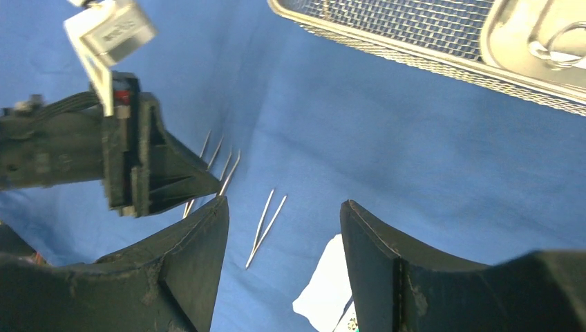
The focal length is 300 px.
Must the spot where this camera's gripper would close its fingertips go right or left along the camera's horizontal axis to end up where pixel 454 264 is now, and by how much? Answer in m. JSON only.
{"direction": "right", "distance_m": 0.040}

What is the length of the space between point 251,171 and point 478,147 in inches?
8.67

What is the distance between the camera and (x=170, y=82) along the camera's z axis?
379 mm

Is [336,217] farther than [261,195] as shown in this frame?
No

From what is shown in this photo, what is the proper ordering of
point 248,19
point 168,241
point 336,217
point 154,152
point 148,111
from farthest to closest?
1. point 248,19
2. point 336,217
3. point 154,152
4. point 148,111
5. point 168,241

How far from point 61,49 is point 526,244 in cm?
65.0

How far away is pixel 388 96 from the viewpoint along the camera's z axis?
27.3 centimetres

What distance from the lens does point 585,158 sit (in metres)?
0.218

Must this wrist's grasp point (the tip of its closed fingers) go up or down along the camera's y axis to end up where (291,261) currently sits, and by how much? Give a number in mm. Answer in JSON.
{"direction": "down", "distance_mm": 80}

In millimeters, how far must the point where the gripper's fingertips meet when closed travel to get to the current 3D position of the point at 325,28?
152

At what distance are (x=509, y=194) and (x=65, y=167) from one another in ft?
1.101

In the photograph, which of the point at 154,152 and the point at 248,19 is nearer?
the point at 154,152

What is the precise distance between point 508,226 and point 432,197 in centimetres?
6.0

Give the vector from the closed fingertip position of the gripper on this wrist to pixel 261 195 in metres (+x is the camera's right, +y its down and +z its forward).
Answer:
(-0.028, 0.010, 0.183)

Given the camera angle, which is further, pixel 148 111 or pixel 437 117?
pixel 437 117

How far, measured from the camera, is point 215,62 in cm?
35.0

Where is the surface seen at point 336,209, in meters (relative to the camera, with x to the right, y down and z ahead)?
(0.047, 0.039, 0.298)

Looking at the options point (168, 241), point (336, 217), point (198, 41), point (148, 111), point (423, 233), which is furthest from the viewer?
point (198, 41)

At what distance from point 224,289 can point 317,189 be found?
17.2cm

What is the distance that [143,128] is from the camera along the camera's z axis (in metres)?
0.218

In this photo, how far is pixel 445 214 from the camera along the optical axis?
0.845ft

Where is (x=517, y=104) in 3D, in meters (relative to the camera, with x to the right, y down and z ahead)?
(0.180, -0.052, 0.233)

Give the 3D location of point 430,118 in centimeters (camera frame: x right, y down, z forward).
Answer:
(12.3, -4.5, 25.9)

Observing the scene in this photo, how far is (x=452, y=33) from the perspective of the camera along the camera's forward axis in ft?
0.813

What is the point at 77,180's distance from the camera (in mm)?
218

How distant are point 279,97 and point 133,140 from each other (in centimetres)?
15.3

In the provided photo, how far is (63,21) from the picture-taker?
464 millimetres
